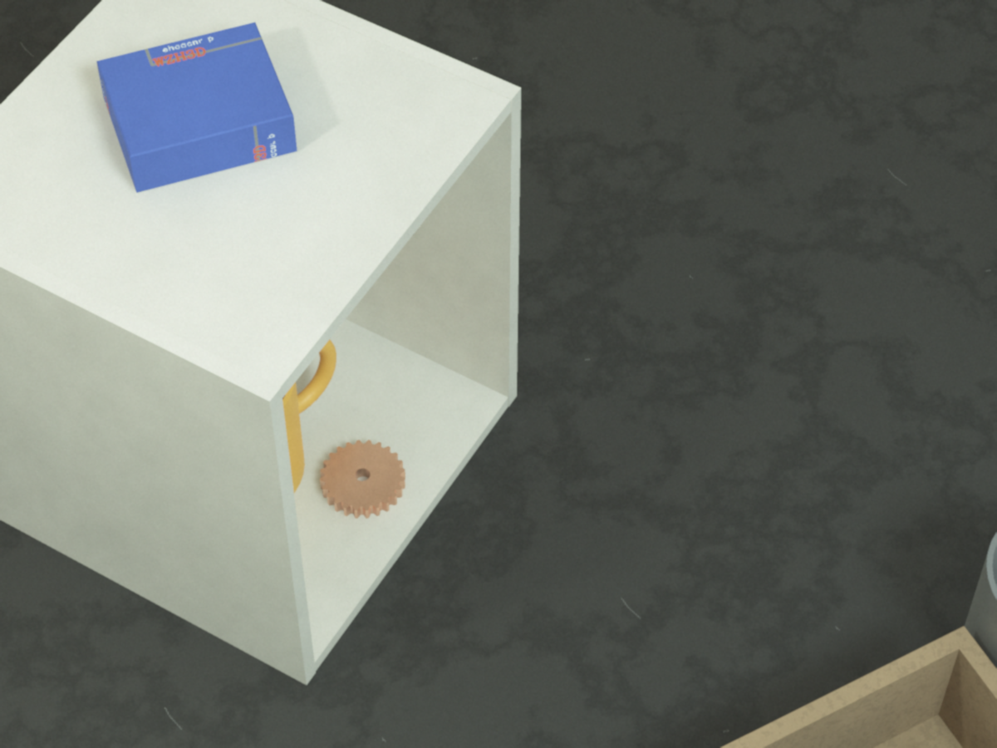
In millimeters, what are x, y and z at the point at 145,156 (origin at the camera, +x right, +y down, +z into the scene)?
(-171, -106, 1144)

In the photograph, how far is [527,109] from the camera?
1561 mm

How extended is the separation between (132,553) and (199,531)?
0.274 ft

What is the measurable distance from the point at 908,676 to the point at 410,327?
37.3cm

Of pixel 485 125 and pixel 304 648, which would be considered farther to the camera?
pixel 304 648

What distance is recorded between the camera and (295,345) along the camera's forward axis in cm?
110.7

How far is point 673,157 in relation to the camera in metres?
1.536

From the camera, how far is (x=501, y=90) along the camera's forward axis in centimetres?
120.4

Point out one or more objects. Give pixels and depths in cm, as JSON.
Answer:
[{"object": "gear", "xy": [368, 490], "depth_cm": 135.9}]

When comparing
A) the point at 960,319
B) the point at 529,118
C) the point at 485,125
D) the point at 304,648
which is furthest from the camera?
the point at 529,118

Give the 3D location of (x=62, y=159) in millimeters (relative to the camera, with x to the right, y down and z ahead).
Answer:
(-218, -107, 1176)

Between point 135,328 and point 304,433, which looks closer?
point 135,328

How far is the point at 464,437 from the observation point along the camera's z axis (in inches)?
54.79

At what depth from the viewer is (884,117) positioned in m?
1.557

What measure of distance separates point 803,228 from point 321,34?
40.4 cm

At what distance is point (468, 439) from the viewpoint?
4.564ft

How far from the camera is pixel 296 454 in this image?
4.418 ft

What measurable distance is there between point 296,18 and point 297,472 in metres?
0.274
